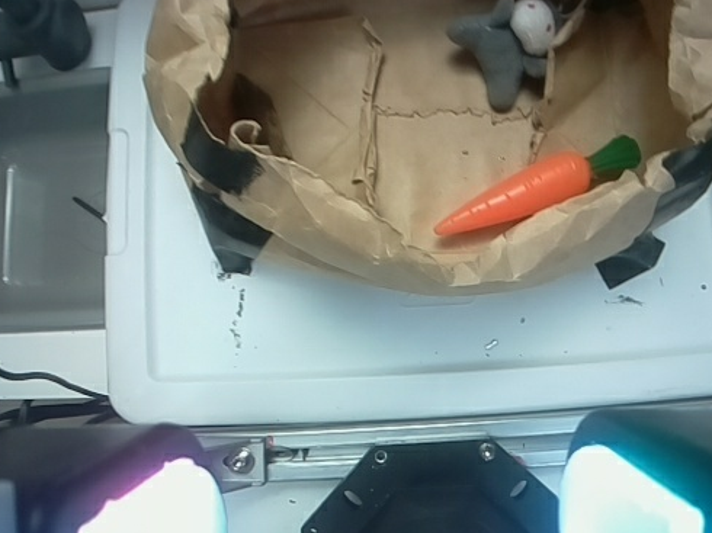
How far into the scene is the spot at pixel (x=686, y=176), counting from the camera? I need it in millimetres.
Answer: Around 165 millimetres.
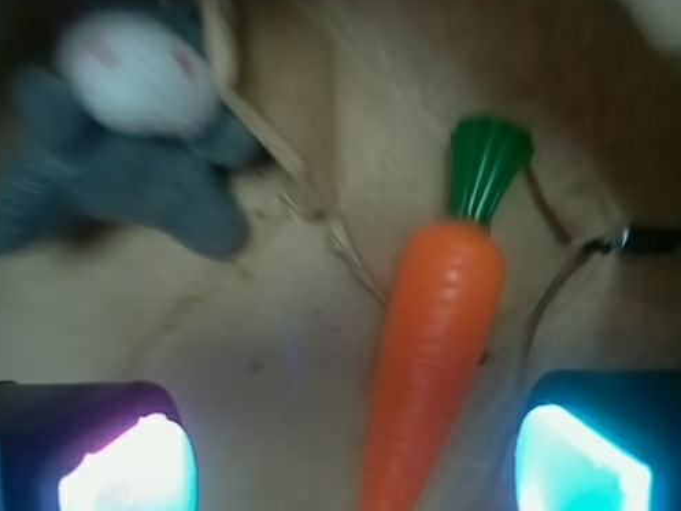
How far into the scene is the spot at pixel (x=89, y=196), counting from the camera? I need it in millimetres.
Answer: Around 99 millimetres.
